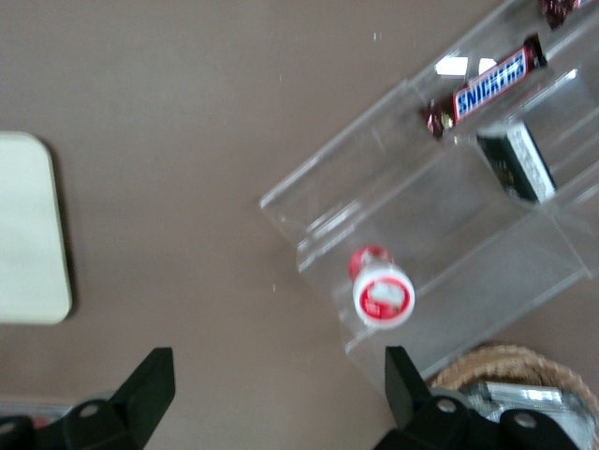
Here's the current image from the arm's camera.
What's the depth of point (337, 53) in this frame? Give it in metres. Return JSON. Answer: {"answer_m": 0.433}
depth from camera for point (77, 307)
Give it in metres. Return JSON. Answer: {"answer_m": 0.525}
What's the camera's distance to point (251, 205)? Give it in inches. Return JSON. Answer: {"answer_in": 18.9}
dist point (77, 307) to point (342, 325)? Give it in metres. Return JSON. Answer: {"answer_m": 0.389}
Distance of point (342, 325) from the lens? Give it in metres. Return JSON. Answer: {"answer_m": 0.520}
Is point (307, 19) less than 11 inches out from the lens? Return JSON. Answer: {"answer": false}
